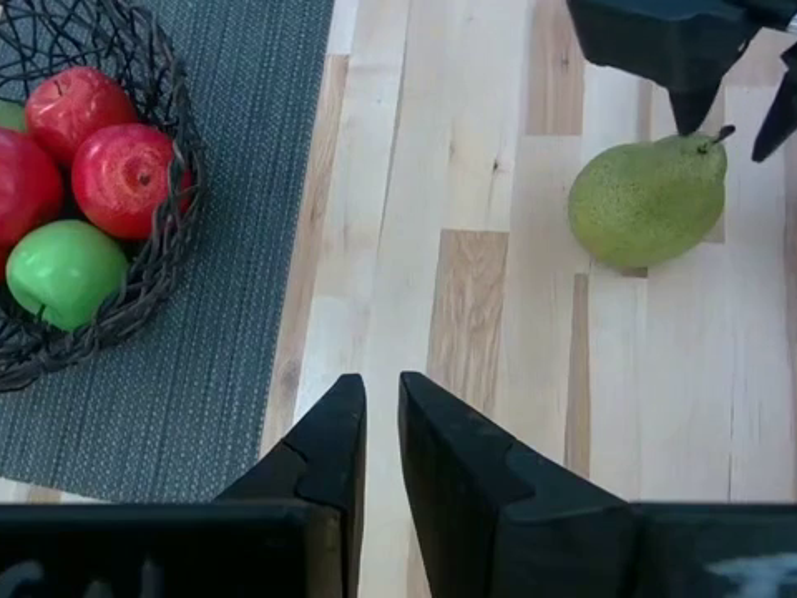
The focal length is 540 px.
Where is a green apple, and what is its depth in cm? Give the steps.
Location: (67, 264)
Edge pixels: (30, 311), (98, 229)
Size in the image = sqrt((98 - 30)^2 + (311 - 229)^2) = 107 px
Real size ≈ 7.3 cm
Depth = focal length * real size / size in the image = 540 * 7.3 / 107 = 36.8 cm
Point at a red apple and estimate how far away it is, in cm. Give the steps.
Location: (78, 105)
Edge pixels: (34, 137), (116, 84)
Size in the image = sqrt((116 - 34)^2 + (137 - 84)^2) = 98 px
Real size ≈ 7.2 cm
Depth = focal length * real size / size in the image = 540 * 7.2 / 98 = 39.7 cm
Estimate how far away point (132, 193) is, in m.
0.357
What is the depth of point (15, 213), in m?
0.368
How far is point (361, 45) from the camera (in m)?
0.436
